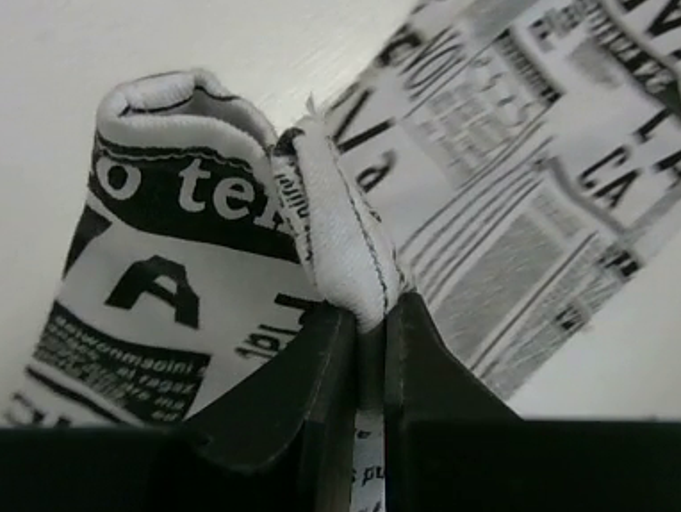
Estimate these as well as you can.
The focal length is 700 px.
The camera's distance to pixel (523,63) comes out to 0.428m.
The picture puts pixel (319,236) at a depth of 0.132m.
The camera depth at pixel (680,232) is 0.459m.
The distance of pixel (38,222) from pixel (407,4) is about 0.247m.
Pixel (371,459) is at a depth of 0.149m.
